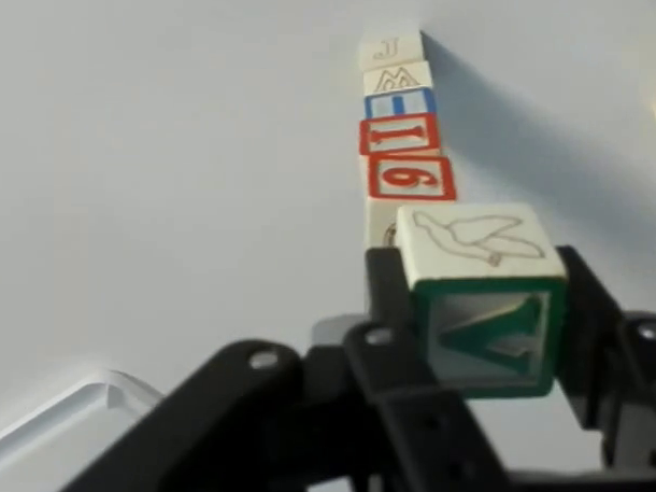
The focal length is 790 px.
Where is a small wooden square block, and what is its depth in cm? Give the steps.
Position in the image: (480, 338)
Opposite edges: (478, 204), (485, 398)
Size in pixels = sqrt((485 - 478)^2 + (398 - 204)^2) = 194 px
Physical size: about 4.0 cm
Depth = focal length * physical size / size in pixels = 790 * 4.0 / 194 = 16.3 cm
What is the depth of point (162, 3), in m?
0.378
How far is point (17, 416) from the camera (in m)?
0.564
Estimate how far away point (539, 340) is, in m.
0.151
